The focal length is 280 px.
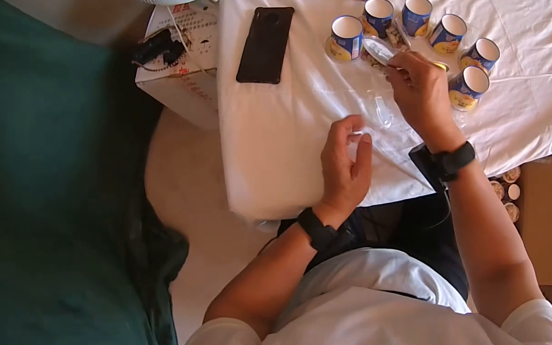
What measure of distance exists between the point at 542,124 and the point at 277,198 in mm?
496

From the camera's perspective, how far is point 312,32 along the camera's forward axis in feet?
1.439

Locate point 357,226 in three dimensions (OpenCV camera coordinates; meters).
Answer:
(0.149, 0.102, 0.500)

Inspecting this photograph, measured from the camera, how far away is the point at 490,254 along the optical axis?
0.232 m

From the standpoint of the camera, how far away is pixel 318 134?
0.415 m

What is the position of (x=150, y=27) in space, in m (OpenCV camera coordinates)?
(-0.356, -0.360, 0.614)

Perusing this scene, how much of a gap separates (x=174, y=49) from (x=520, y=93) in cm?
73.2

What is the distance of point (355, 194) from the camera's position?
340mm

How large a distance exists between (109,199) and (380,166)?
3.275 ft

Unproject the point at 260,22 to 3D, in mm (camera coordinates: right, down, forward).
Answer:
(-41, -269, 459)

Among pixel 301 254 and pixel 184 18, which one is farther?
pixel 184 18

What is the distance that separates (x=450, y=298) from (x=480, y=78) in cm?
35.6

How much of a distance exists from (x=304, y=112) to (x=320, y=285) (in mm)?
268

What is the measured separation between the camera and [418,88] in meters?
0.271

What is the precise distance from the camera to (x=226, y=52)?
47.0 centimetres

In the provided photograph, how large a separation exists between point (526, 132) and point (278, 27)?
48.9 centimetres

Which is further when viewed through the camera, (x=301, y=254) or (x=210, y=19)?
(x=210, y=19)

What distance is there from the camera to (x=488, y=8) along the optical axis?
0.387 metres

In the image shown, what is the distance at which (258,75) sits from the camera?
1.460 feet

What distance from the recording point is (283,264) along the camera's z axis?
334 mm
